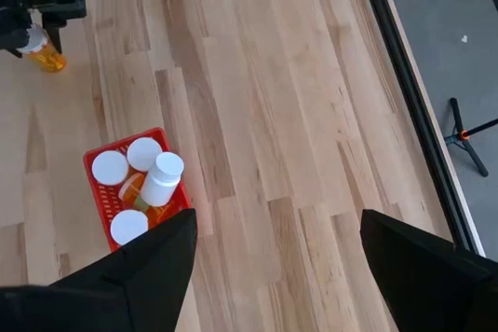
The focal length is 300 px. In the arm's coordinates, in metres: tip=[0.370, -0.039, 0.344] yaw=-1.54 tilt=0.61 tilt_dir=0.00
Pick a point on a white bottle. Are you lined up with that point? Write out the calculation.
White bottle: at (163, 177)
Going straight down, the gripper lands at: (254, 240)
Gap right in the image ~ -0.116 m
Gap up in the image ~ 0.073 m
Image right, in the arm's axes = (cos(yaw), sin(yaw)) = (cos(-1.54), sin(-1.54)) = (0.031, -1.000)
Image up, in the arm's axes = (-sin(yaw), cos(yaw)) = (1.000, 0.031)
Move = gap right * image right + gap up * image up = -0.116 * (0.031, -1.000) + 0.073 * (1.000, 0.031) = (0.069, 0.118) m
Goal = tip + move = (0.370, -0.039) + (0.069, 0.118) = (0.439, 0.079) m
Length of the move = sqrt(0.069**2 + 0.118**2) = 0.137 m
Lined up (within 0.02 m)? 0.137 >= 0.02, so no
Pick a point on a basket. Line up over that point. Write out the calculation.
Basket: at (110, 204)
Going straight down, the gripper lands at: (254, 240)
Gap right in the image ~ -0.195 m
Gap up in the image ~ 0.044 m
Image right, in the arm's axes = (cos(yaw), sin(yaw)) = (cos(-1.54), sin(-1.54)) = (0.031, -1.000)
Image up, in the arm's axes = (-sin(yaw), cos(yaw)) = (1.000, 0.031)
Move = gap right * image right + gap up * image up = -0.195 * (0.031, -1.000) + 0.044 * (1.000, 0.031) = (0.038, 0.196) m
Goal = tip + move = (0.370, -0.039) + (0.038, 0.196) = (0.408, 0.157) m
Length of the move = sqrt(0.038**2 + 0.196**2) = 0.200 m
Lined up before the move (within 0.02 m)? 0.200 >= 0.02, so no
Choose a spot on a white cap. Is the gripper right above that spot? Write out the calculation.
White cap: at (144, 148)
Going straight down, the gripper lands at: (254, 240)
Gap right in the image ~ -0.149 m
Gap up in the image ~ 0.116 m
Image right, in the arm's axes = (cos(yaw), sin(yaw)) = (cos(-1.54), sin(-1.54)) = (0.031, -1.000)
Image up, in the arm's axes = (-sin(yaw), cos(yaw)) = (1.000, 0.031)
Move = gap right * image right + gap up * image up = -0.149 * (0.031, -1.000) + 0.116 * (1.000, 0.031) = (0.111, 0.153) m
Goal = tip + move = (0.370, -0.039) + (0.111, 0.153) = (0.481, 0.114) m
Length of the move = sqrt(0.111**2 + 0.153**2) = 0.189 m
Lined up (within 0.02 m)? 0.189 >= 0.02, so no
